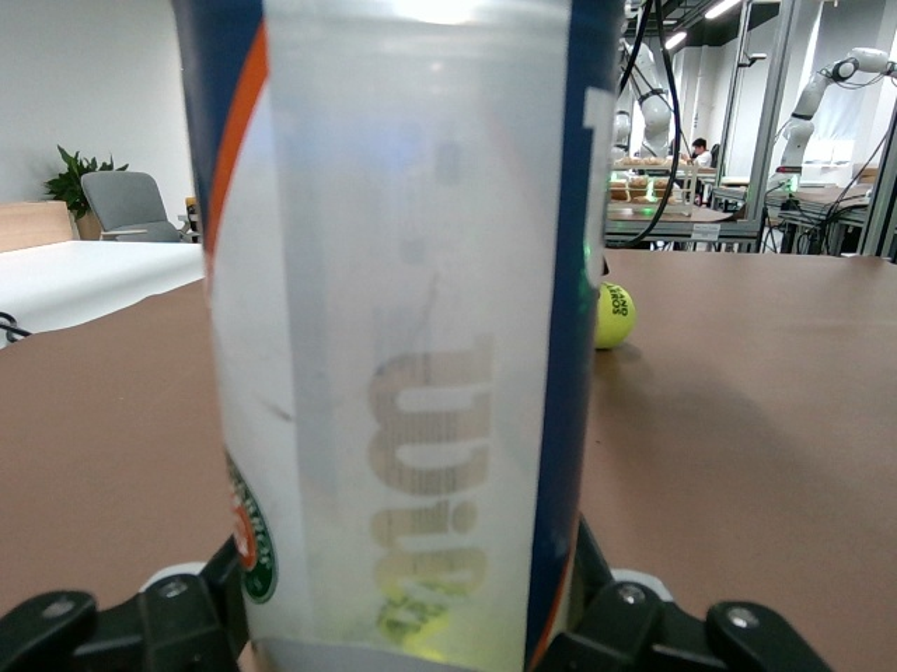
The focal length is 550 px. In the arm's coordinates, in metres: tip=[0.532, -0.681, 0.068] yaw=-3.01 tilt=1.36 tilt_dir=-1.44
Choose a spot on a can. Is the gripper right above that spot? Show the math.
Can: pixel (402, 154)
Spot straight below the gripper: below the picture
Offset right in the picture ≈ 0.004 m
Offset up in the picture ≈ -0.065 m, after correcting for the viewing angle (in raw pixels, the point is above the landing spot)
Picture right, in the arm's axes = (cos(yaw), sin(yaw)) = (cos(-3.01), sin(-3.01)) = (-0.991, -0.131)
Picture up, in the arm's axes = (-sin(yaw), cos(yaw)) = (0.131, -0.991)
Move = offset right × picture right + offset up × picture up = 0.004 × (-0.991, -0.131) + (-0.065) × (0.131, -0.991) = (-0.012, 0.064) m
Goal = tip + move = (0.532, -0.681) + (-0.012, 0.064) = (0.520, -0.617) m
Distance to move = √((-0.012)² + 0.064²) = 0.065 m
Lined up (within 0.02 m)? 0.065 ≥ 0.02, so no
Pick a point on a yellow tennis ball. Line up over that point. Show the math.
Yellow tennis ball: pixel (614, 325)
Spot straight below the gripper: below the picture
Offset right in the picture ≈ 0.162 m
Offset up in the picture ≈ 0.350 m
Picture right, in the arm's axes = (cos(yaw), sin(yaw)) = (cos(-3.01), sin(-3.01)) = (-0.991, -0.131)
Picture up, in the arm's axes = (-sin(yaw), cos(yaw)) = (0.131, -0.991)
Move = offset right × picture right + offset up × picture up = 0.162 × (-0.991, -0.131) + 0.350 × (0.131, -0.991) = (-0.115, -0.368) m
Goal = tip + move = (0.532, -0.681) + (-0.115, -0.368) = (0.417, -1.049) m
Distance to move = √((-0.115)² + (-0.368)²) = 0.386 m
Already lined up (within 0.02 m)? 0.386 ≥ 0.02, so no
